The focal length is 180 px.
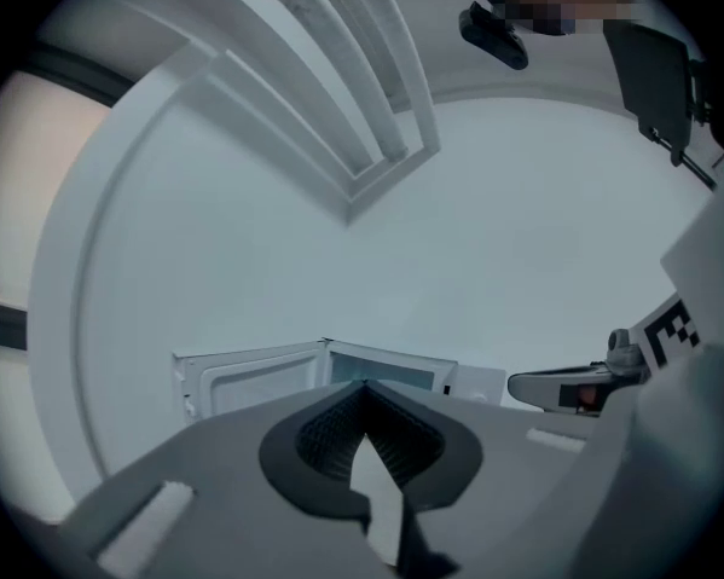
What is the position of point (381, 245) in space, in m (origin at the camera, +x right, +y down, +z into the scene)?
(0.093, -0.212, 0.870)

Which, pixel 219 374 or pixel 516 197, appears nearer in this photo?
pixel 219 374

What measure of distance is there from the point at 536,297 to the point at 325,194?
1.026m

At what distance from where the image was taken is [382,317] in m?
0.795

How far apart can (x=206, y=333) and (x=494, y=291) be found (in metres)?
0.966

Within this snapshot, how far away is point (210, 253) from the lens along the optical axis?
1.362 feet

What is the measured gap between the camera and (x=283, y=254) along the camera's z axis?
636 millimetres

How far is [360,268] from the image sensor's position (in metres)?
0.894

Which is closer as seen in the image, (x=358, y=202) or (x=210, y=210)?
(x=210, y=210)

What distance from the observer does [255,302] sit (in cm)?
53.9

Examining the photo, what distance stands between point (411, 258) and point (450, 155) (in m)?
0.632

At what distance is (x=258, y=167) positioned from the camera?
51.6 centimetres

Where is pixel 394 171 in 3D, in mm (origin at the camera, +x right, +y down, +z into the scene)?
(182, -674, 926)

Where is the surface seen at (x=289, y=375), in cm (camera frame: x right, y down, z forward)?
(-15.8, 18.5, 35.8)

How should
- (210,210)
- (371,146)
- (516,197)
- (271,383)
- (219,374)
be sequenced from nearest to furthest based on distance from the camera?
(219,374), (271,383), (210,210), (516,197), (371,146)

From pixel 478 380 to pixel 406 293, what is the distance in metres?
0.511

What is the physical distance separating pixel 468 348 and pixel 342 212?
901 mm

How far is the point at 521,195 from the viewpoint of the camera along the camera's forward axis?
0.608 meters

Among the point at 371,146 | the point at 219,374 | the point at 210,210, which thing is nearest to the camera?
the point at 219,374

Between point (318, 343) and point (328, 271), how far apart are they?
48.2 centimetres

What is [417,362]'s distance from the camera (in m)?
0.369

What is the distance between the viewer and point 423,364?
1.189ft

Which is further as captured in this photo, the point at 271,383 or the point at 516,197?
the point at 516,197
